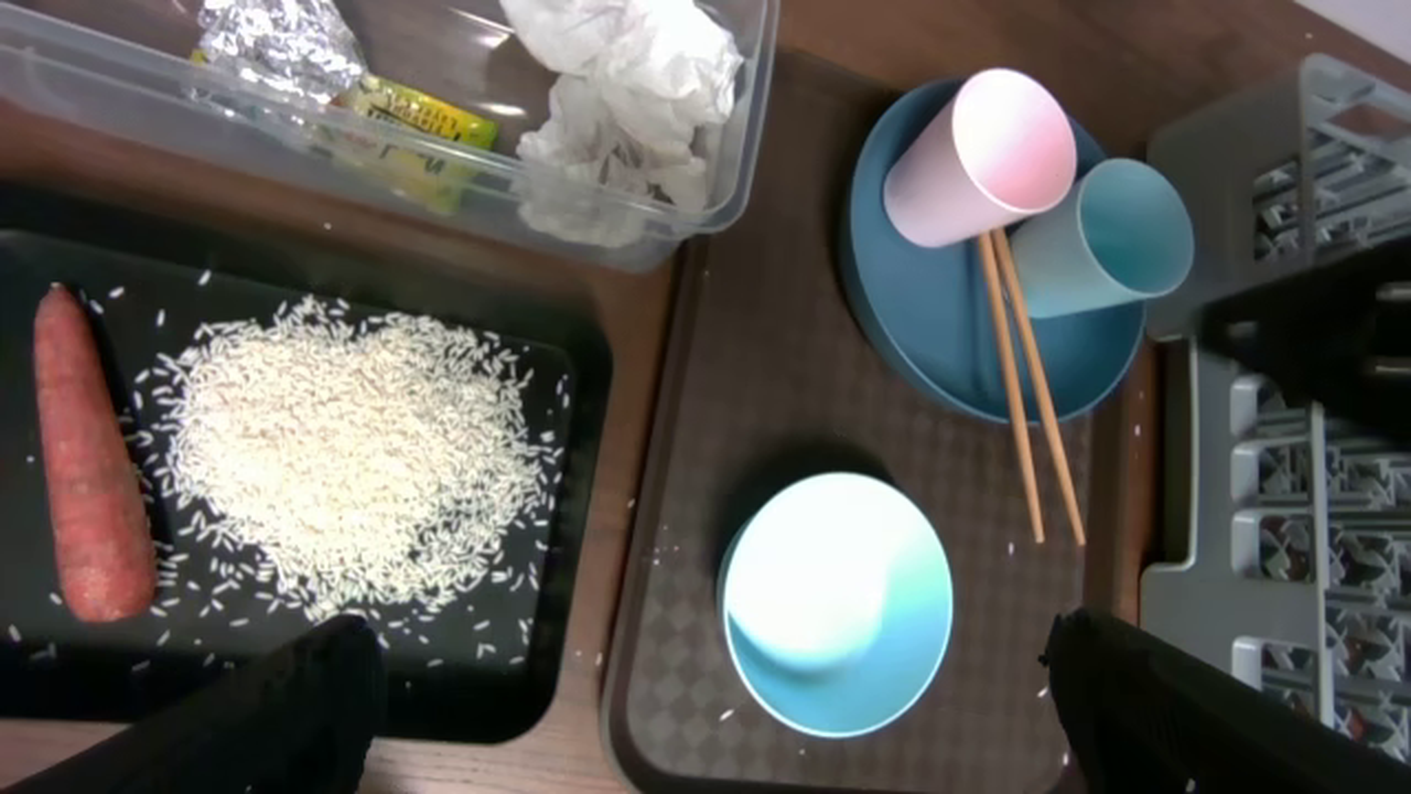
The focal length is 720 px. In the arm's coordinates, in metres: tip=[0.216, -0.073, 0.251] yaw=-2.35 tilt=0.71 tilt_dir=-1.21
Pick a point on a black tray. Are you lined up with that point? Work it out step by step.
Black tray: at (541, 660)
Going straight down, the gripper lands at: (519, 557)
Offset right in the picture ≈ 0.011 m
Offset up in the picture ≈ -0.045 m
Picture right, in the arm's axes = (cos(yaw), sin(yaw)) = (cos(-2.35), sin(-2.35)) = (-0.703, -0.711)
Picture up, in the arm's axes = (-sin(yaw), cos(yaw)) = (0.711, -0.703)
Move = offset right · picture right + offset up · picture up = 0.011 · (-0.703, -0.711) + (-0.045) · (0.711, -0.703) = (-0.040, 0.024) m
New position = tip + move = (0.216, -0.073) + (-0.040, 0.024) = (0.176, -0.049) m
Distance to move = √((-0.040)² + 0.024²) = 0.047 m
Lined up (within 0.02 m)? 0.047 ≥ 0.02, so no
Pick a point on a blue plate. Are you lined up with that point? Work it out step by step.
Blue plate: at (927, 320)
Going straight down, the gripper lands at: (519, 557)
Offset right in the picture ≈ 0.224 m
Offset up in the picture ≈ 0.135 m
Picture right, in the arm's axes = (cos(yaw), sin(yaw)) = (cos(-2.35), sin(-2.35)) = (-0.703, -0.711)
Picture up, in the arm's axes = (-sin(yaw), cos(yaw)) = (0.711, -0.703)
Move = offset right · picture right + offset up · picture up = 0.224 · (-0.703, -0.711) + 0.135 · (0.711, -0.703) = (-0.061, -0.254) m
New position = tip + move = (0.216, -0.073) + (-0.061, -0.254) = (0.155, -0.327) m
Distance to move = √((-0.061)² + (-0.254)²) = 0.261 m
Lined up (within 0.02 m)? 0.261 ≥ 0.02, so no
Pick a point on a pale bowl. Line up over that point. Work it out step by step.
Pale bowl: at (838, 605)
Going straight down, the gripper lands at: (519, 557)
Offset right in the picture ≈ 0.163 m
Offset up in the picture ≈ -0.024 m
Picture right, in the arm's axes = (cos(yaw), sin(yaw)) = (cos(-2.35), sin(-2.35)) = (-0.703, -0.711)
Picture up, in the arm's axes = (-sin(yaw), cos(yaw)) = (0.711, -0.703)
Move = offset right · picture right + offset up · picture up = 0.163 · (-0.703, -0.711) + (-0.024) · (0.711, -0.703) = (-0.132, -0.099) m
New position = tip + move = (0.216, -0.073) + (-0.132, -0.099) = (0.084, -0.172) m
Distance to move = √((-0.132)² + (-0.099)²) = 0.165 m
Lined up to begin with (within 0.02 m)? 0.165 ≥ 0.02, so no
